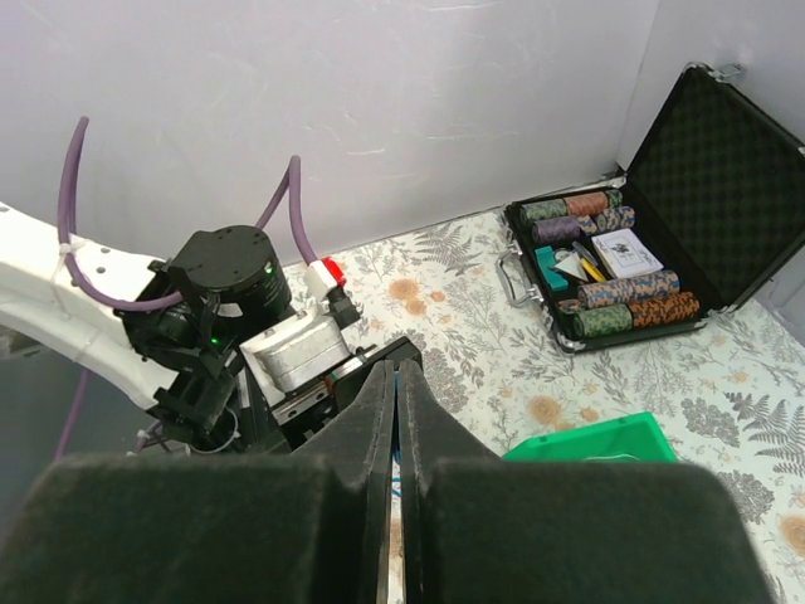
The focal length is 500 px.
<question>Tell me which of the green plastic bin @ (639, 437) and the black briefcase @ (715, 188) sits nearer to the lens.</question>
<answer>the green plastic bin</answer>
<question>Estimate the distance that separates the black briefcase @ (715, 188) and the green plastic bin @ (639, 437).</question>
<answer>37.1 cm</answer>
